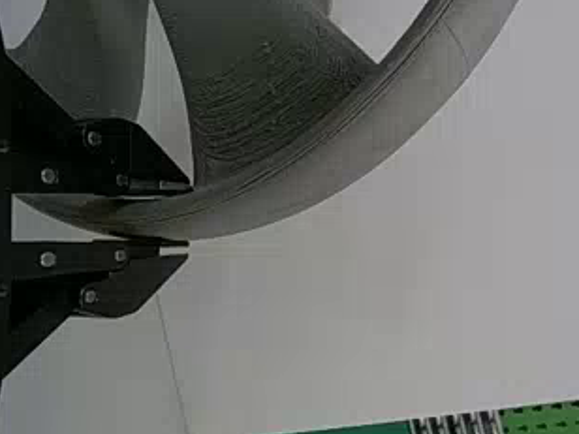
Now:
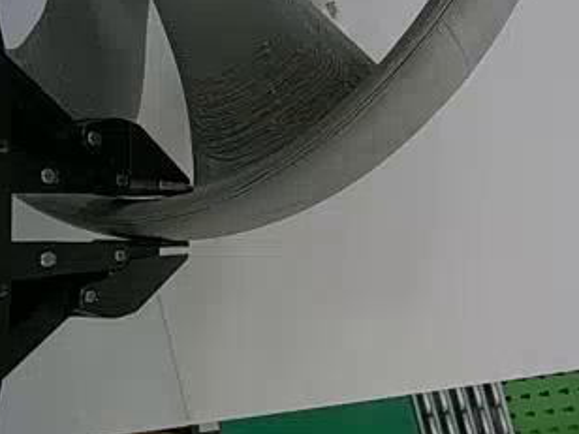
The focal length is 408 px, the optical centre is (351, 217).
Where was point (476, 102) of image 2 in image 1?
[479, 137]
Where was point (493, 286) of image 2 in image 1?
[492, 316]
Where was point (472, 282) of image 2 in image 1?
[472, 312]
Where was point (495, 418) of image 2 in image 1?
out of view
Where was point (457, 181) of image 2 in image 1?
[459, 213]
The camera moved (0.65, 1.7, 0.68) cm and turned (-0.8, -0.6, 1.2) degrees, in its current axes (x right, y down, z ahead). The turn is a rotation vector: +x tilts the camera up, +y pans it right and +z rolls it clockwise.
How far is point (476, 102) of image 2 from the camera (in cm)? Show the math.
Match in image 1: (479, 137)
Lens distortion: small
With the camera's turn undone = (479, 137) rotated by (0.8, 0.6, -1.2) degrees = (482, 128)
Parallax in y = 128 - 102 = 26 px
Pixels from centre = 128 - 217 = -89 px
Depth = (focal length * move down - pixels from centre * move ahead) / parallax = (408 * 1.7 - (-89) * 0.68) / 26 = (693.6 - (-60.52)) / 26 = 754.12 / 26 = 29.0 cm
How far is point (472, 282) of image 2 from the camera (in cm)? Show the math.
Match in image 1: (472, 312)
Lens distortion: small
With the camera's turn undone = (472, 312) rotated by (0.8, 0.6, -1.2) degrees = (478, 304)
Parallax in y = 304 - 282 = 22 px
Pixels from centre = 304 - 217 = 87 px
Depth = (focal length * move down - pixels from centre * move ahead) / parallax = (408 * 1.7 - 87 * 0.68) / 22 = (693.6 - 59.16) / 22 = 634.44 / 22 = 28.8 cm
